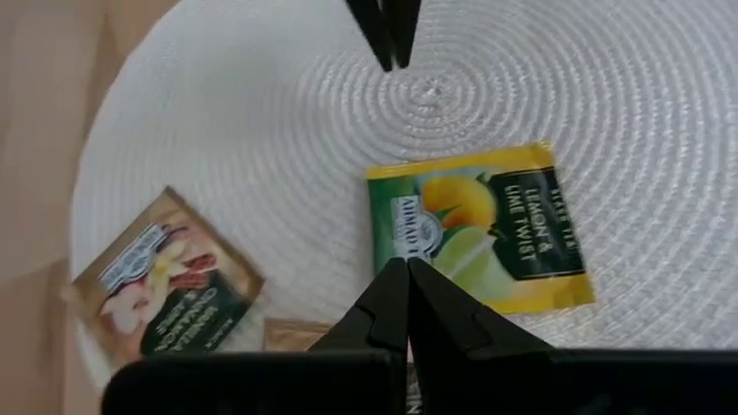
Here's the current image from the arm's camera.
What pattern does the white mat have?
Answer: Woven concentric rings
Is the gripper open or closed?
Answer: It looks open
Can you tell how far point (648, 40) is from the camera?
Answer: about 16.6 centimetres
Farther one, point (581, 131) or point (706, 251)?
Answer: point (581, 131)
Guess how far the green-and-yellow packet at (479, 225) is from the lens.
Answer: about 14.1 centimetres
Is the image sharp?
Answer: No, it's somewhat blurry
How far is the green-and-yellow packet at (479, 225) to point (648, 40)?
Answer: about 11.9 centimetres
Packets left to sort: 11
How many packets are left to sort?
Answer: There are 11 packets left to sort.
